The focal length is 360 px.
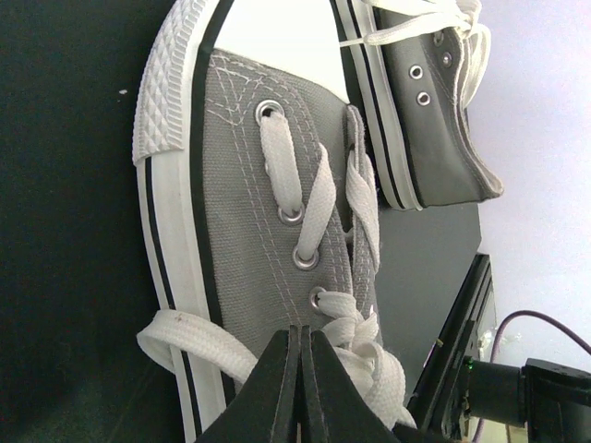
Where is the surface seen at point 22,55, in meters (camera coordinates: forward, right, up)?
(0.096, -0.073, 0.045)

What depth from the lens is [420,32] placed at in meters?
0.21

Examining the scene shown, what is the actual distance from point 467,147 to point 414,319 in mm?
162

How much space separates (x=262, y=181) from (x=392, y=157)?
16.1 centimetres

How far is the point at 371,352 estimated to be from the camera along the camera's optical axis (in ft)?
0.37

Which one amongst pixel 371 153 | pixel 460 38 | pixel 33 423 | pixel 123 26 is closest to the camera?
pixel 33 423

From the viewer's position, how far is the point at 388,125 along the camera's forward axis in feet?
0.82

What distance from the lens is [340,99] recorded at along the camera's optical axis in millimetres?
142

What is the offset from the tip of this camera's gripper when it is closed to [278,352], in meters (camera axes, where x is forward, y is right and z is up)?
(-0.019, -0.004, 0.006)

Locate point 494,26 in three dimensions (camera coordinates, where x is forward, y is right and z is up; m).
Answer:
(0.519, 0.287, 0.287)

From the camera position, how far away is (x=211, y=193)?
110mm

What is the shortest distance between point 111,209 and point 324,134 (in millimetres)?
75

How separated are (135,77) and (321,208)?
77 millimetres

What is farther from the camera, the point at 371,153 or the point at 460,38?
the point at 371,153

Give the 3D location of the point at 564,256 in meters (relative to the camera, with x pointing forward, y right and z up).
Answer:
(0.587, 0.440, -0.053)

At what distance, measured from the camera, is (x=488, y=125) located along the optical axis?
56.6 centimetres

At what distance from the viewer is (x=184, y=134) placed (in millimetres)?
107

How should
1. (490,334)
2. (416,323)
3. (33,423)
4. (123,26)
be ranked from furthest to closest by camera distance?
(490,334) → (416,323) → (123,26) → (33,423)

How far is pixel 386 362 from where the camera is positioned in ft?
0.35

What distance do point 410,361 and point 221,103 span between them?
0.957 feet

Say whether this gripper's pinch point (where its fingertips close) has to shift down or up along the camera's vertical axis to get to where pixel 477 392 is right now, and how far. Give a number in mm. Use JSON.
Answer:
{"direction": "down", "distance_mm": 156}

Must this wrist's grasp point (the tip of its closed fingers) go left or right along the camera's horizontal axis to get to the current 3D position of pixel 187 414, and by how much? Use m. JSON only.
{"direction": "left", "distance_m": 0.035}

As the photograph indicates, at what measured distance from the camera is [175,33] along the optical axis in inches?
4.33

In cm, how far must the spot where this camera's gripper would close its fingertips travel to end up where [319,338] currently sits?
1.5

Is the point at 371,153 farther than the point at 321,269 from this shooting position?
Yes

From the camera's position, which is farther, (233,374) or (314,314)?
(314,314)

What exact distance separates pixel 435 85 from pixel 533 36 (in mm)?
400
